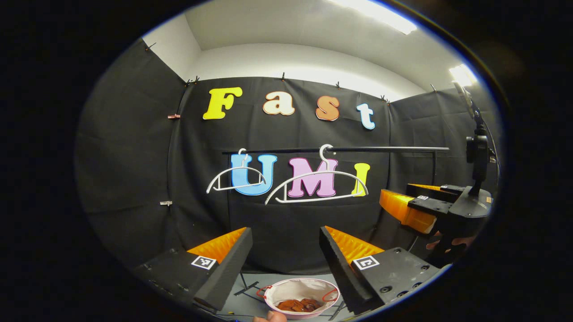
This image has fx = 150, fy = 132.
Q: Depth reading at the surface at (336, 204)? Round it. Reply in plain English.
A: The surface at (336, 204) has a depth from the camera of 40 inches.
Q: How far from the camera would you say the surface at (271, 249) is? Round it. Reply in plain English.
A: Relative to the camera, the surface at (271, 249) sits at a depth of 38 inches.
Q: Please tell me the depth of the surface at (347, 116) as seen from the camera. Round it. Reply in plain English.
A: The picture puts the surface at (347, 116) at a depth of 42 inches.
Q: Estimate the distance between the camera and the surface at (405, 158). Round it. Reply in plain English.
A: The camera is separated from the surface at (405, 158) by 38 inches.
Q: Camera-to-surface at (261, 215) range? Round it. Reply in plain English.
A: Relative to the camera, the surface at (261, 215) sits at a depth of 38 inches.
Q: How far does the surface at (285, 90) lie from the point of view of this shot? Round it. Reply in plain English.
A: The depth at the surface at (285, 90) is 40 inches.
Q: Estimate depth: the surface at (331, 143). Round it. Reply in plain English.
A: The distance from the camera to the surface at (331, 143) comes out to 41 inches.
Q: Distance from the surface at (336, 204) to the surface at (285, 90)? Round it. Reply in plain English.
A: The actual distance between the surface at (285, 90) and the surface at (336, 204) is close to 44 inches.
